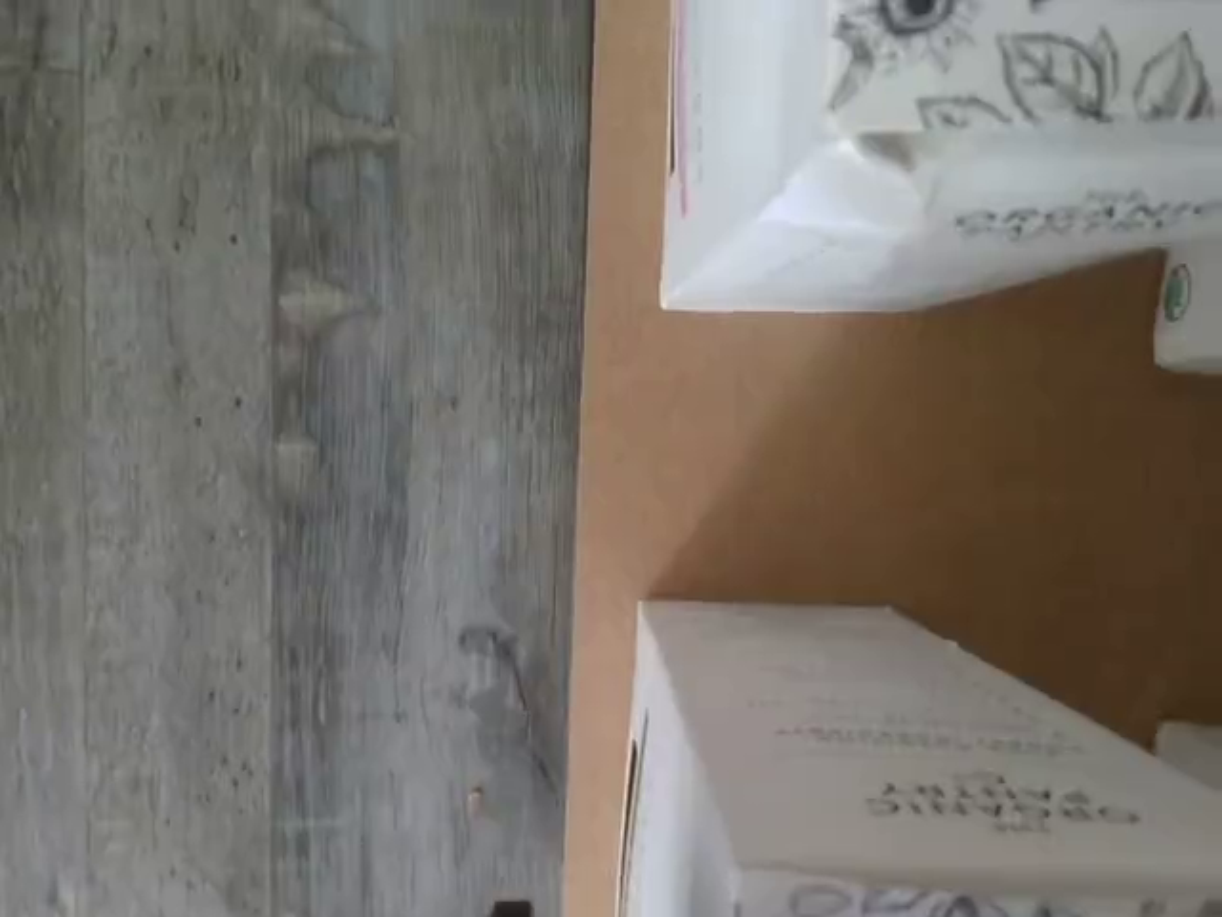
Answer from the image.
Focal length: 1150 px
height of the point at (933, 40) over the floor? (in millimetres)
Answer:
255
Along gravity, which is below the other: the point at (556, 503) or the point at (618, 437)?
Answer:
point at (556, 503)
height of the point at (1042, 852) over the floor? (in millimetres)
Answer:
250
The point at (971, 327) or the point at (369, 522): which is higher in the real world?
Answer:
point at (971, 327)
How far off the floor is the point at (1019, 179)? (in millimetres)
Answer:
249
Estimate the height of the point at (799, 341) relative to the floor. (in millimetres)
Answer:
74
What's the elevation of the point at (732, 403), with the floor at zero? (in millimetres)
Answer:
73
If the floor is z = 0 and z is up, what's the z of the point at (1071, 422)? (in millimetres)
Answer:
80
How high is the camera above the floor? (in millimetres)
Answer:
361
